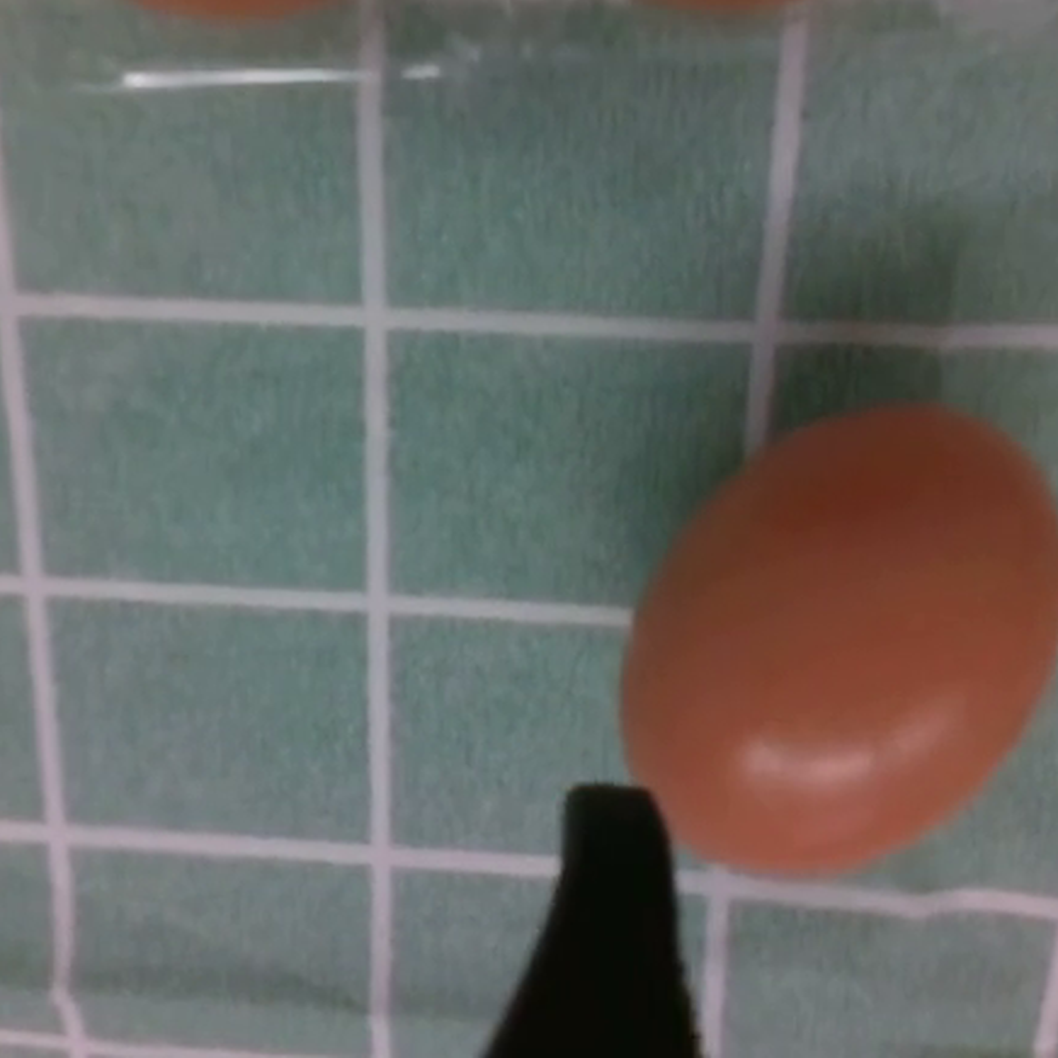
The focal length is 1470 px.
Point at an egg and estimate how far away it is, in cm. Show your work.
Position in the image: (845, 634)
Endpoints: (696, 515), (996, 769)
Size in the image = sqrt((996 - 696)**2 + (769 - 515)**2) = 393 px
Real size ~ 4.6 cm
Depth = focal length * real size / size in the image = 1470 * 4.6 / 393 = 17.2 cm
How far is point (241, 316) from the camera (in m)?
0.211
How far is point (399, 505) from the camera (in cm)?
21.9
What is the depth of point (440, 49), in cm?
19.3
